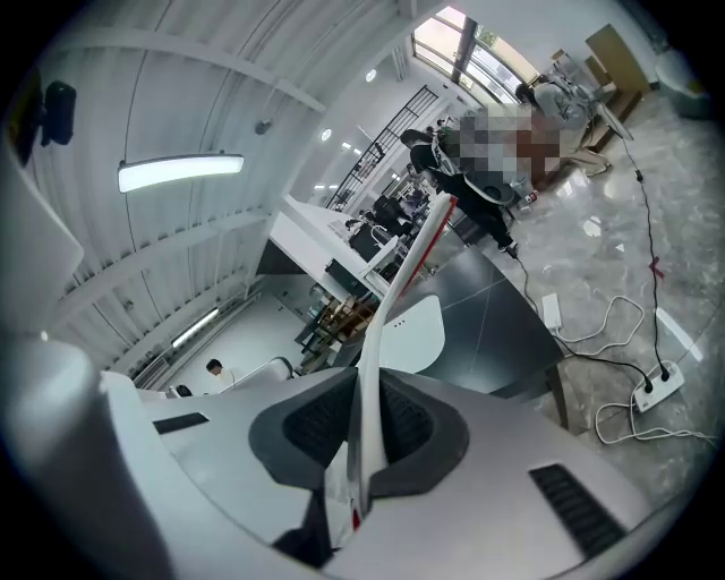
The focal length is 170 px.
Between the point at (244, 281) and the point at (389, 161), the one that comes first in depth is the point at (244, 281).
As far as I can tell, the point at (394, 204) is 9.5 feet from the camera.
Depth-wise, of the point at (224, 246) and the point at (232, 190), the nearer is the point at (232, 190).
In this photo, of the point at (358, 176) and the point at (257, 216), the more distant one is the point at (358, 176).
